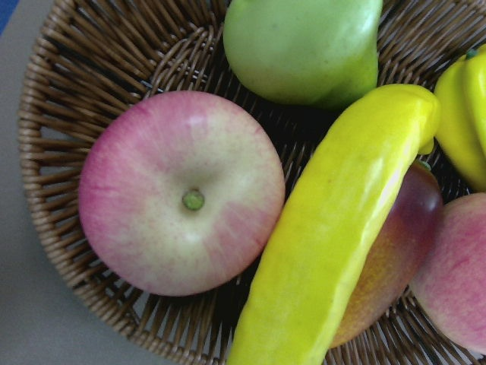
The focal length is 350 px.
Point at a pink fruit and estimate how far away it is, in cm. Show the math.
Pixel: (448, 287)
Edge pixels: (448, 203), (448, 337)
Size in the image = 337 - 203 = 134 px
Actual size ≈ 6.9 cm
Depth = focal length × actual size / size in the image = 350 × 6.9 / 134 = 18.0 cm
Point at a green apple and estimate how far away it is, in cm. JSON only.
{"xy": [304, 52], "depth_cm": 14.8}
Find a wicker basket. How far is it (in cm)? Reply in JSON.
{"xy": [105, 55], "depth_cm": 16.7}
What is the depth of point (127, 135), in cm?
12.5
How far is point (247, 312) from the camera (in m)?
0.140
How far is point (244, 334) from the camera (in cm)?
13.7
